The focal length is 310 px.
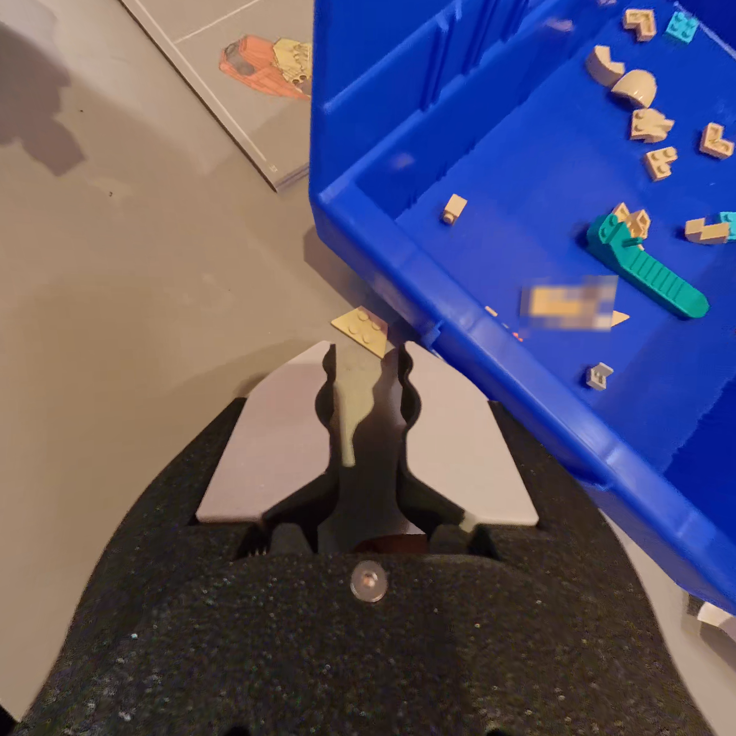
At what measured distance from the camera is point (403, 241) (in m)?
0.11

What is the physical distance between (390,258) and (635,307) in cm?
14.6

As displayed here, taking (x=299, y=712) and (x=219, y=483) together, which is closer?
(x=299, y=712)

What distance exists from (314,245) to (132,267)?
88mm

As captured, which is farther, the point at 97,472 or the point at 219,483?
the point at 97,472

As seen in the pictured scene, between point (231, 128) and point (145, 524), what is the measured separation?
0.610 feet

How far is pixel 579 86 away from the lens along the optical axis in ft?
0.59

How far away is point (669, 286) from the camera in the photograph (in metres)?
0.16

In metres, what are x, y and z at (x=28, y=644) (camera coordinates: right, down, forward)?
(-0.138, 0.113, 0.126)

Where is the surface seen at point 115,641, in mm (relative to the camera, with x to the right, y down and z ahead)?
(-37, 40, 46)

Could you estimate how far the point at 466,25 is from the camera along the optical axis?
0.322ft

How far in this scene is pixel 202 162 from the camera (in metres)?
0.16

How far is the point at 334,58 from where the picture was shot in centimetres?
7.4

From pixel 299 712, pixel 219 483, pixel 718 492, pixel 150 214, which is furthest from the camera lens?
pixel 150 214

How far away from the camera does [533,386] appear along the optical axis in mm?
104

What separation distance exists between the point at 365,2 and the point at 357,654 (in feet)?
0.41

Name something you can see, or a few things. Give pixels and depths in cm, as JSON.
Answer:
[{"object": "blue bin", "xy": [450, 303], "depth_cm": 10.6}, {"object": "tan wedge plate", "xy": [361, 330], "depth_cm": 15.3}]

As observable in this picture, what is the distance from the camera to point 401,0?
2.96 inches
